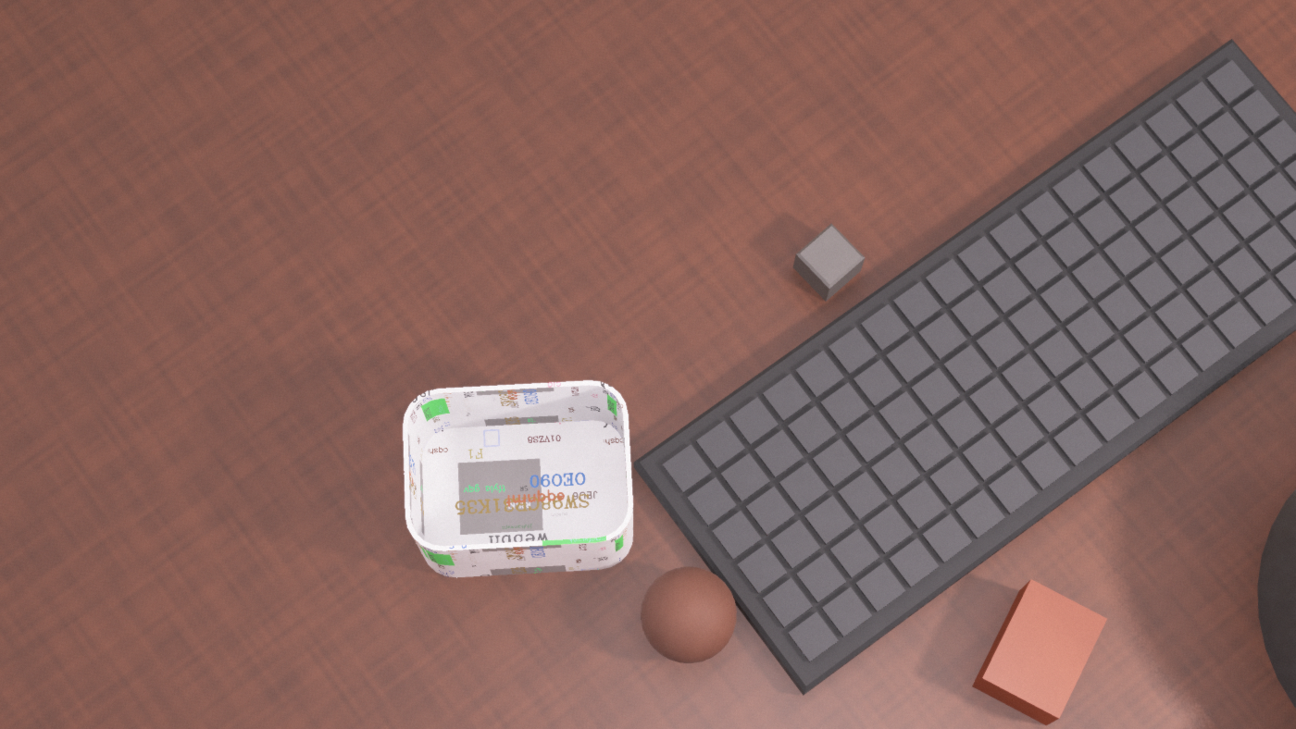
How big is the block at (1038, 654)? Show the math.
True span ~ 5.3 cm
Edge pixels: (1013, 706), (1067, 598)
Span in pixels = sqrt((1067 - 1013)**2 + (706 - 598)**2) = 121 px
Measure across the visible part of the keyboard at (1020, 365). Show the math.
True span ~ 13.0 cm
Edge pixels: (934, 249), (1101, 474)
Span in pixels = sqrt((1101 - 934)**2 + (474 - 249)**2) = 280 px
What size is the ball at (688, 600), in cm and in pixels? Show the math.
True span ~ 4.2 cm
Edge pixels: (688, 566), (688, 662)
Span in pixels = 662 - 566 = 96 px
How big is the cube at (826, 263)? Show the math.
True span ~ 2.7 cm
Edge pixels: (807, 282), (849, 242)
Span in pixels = sqrt((849 - 807)**2 + (282 - 242)**2) = 58 px
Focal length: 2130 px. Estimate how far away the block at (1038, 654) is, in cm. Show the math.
Depth = focal length * true span / span in pixels = 2130 * 5.3 / 121 = 93.3 cm
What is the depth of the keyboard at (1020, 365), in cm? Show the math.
Depth = focal length * true span / span in pixels = 2130 * 13.0 / 280 = 98.9 cm
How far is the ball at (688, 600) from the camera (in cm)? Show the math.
Depth = focal length * true span / span in pixels = 2130 * 4.2 / 96 = 93.2 cm
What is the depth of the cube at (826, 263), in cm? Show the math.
Depth = focal length * true span / span in pixels = 2130 * 2.7 / 58 = 99.2 cm
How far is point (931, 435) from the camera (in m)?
0.976
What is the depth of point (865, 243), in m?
1.018
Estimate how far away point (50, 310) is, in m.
1.008
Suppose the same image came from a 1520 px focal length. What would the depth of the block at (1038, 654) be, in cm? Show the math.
Depth = focal length * true span / span in pixels = 1520 * 5.3 / 121 = 66.6 cm
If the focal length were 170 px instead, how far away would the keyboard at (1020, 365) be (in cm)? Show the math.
Depth = focal length * true span / span in pixels = 170 * 13.0 / 280 = 7.9 cm
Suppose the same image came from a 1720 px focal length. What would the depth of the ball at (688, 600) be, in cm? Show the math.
Depth = focal length * true span / span in pixels = 1720 * 4.2 / 96 = 75.2 cm
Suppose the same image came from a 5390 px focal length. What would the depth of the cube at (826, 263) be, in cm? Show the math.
Depth = focal length * true span / span in pixels = 5390 * 2.7 / 58 = 250.9 cm
